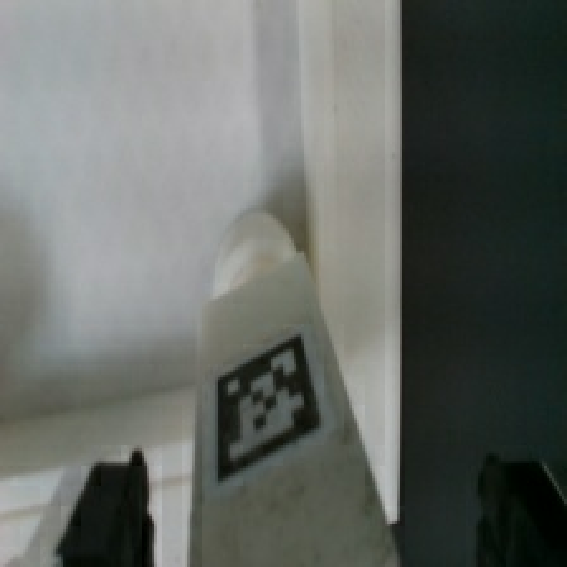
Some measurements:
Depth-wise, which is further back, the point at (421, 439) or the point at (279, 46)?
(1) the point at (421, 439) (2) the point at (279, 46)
(1)

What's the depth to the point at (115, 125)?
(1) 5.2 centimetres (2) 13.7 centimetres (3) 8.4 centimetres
(2)

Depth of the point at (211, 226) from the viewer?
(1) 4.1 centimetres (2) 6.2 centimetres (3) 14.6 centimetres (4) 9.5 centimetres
(3)

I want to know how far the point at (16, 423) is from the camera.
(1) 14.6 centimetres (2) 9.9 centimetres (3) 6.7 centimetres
(1)

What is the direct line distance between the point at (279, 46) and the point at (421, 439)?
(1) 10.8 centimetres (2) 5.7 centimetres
(1)

